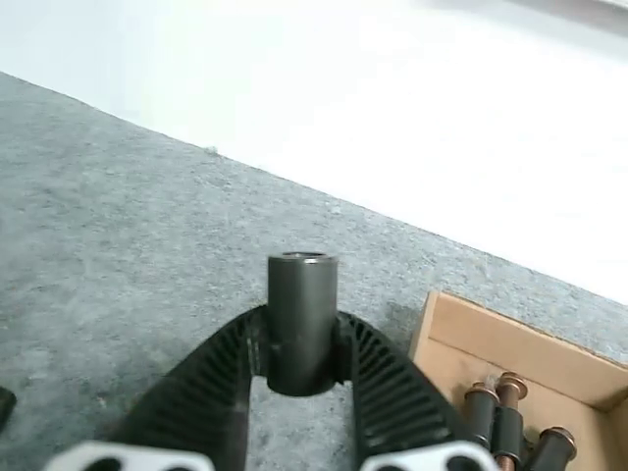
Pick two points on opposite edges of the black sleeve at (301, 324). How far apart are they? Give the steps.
True size ≈ 1.8 cm
Opposite edges: (268, 324), (334, 324)
Size in the image = 334 - 268 = 66 px
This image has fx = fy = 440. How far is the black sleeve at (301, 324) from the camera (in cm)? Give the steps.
Depth = focal length · true size / size in the image = 440 · 1.8 / 66 = 12.0 cm
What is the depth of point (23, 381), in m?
0.218
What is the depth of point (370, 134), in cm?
43.7
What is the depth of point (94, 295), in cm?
27.6
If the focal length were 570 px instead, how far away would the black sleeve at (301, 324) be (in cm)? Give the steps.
Depth = focal length · true size / size in the image = 570 · 1.8 / 66 = 15.5 cm
